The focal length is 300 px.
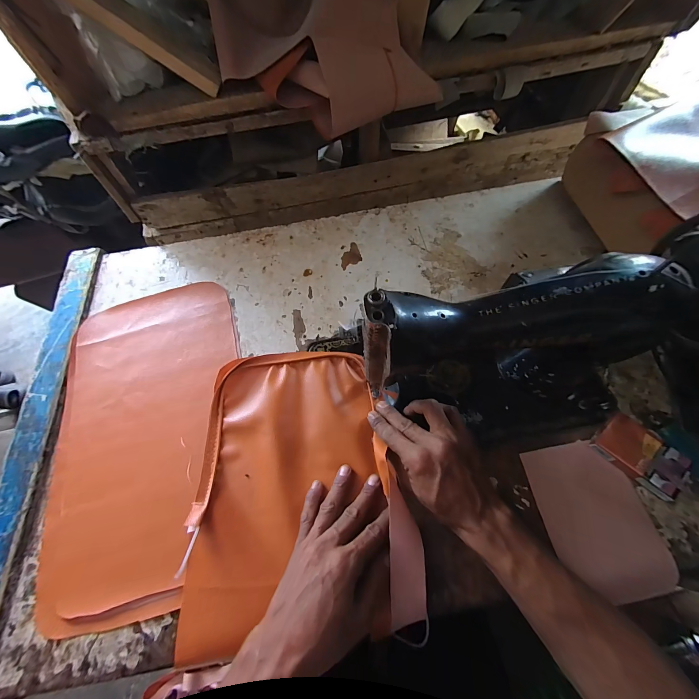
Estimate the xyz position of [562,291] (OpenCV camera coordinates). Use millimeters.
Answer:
(176, -48, 249)

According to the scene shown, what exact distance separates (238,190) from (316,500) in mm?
572

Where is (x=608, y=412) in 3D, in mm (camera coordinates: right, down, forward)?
(318, 77, 370)

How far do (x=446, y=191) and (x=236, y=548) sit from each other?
75.3cm

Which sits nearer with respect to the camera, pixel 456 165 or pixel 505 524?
pixel 505 524

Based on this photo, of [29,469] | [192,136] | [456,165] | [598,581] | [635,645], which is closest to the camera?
[635,645]

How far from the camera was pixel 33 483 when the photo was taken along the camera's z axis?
37.1 centimetres

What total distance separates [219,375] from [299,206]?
1.368 ft

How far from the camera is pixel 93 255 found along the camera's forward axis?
0.539 meters

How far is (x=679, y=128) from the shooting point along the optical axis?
40.8 cm

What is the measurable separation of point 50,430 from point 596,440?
2.276 feet

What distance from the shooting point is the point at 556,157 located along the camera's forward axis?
657mm

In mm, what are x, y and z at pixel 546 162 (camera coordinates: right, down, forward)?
(438, -416, 670)

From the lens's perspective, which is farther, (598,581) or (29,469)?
(29,469)

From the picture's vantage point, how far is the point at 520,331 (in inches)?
10.02

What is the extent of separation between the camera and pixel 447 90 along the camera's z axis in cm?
48.7

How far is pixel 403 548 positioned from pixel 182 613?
0.773ft

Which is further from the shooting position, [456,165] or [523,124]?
[523,124]

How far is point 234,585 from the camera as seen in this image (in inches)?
12.43

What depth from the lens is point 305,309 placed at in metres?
0.470

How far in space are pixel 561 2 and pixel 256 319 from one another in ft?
2.396

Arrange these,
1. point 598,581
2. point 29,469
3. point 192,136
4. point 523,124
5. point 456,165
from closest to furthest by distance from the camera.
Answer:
point 598,581, point 29,469, point 192,136, point 456,165, point 523,124

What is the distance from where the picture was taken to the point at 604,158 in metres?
0.418
